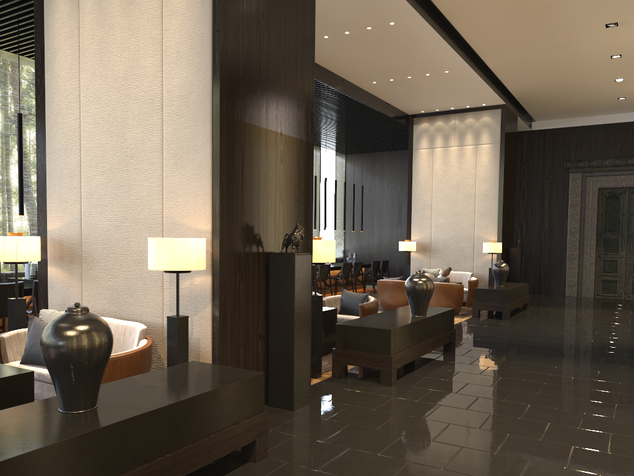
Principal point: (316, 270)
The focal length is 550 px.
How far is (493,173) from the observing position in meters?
11.5

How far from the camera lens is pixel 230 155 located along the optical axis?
12.8 ft

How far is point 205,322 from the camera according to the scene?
395cm

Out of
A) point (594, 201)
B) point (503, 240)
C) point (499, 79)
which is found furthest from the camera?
point (594, 201)

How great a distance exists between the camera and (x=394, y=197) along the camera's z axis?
15905 millimetres

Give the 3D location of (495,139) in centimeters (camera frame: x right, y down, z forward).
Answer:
(374, -275, 1148)

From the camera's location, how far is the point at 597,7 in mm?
7139

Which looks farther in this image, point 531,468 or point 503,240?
point 503,240

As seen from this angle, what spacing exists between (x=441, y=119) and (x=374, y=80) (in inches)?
111

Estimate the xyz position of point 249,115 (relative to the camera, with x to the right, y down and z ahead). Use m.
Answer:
(-0.50, -1.14, 4.05)

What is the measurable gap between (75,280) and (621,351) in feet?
20.3

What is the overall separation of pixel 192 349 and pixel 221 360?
0.92 feet

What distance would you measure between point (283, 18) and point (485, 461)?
3576 millimetres

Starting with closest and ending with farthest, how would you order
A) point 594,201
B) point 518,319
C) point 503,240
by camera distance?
1. point 518,319
2. point 503,240
3. point 594,201

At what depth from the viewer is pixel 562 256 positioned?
539 inches

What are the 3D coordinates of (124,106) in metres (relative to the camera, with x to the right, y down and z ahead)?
(-1.50, -1.28, 4.29)

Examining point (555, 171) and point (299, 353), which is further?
point (555, 171)

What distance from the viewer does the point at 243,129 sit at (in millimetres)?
4007

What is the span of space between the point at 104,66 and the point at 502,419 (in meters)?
4.13

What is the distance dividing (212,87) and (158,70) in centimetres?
55

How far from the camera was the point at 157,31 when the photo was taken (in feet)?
13.4

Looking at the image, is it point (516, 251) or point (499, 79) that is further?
point (516, 251)

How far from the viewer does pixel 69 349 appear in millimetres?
2387
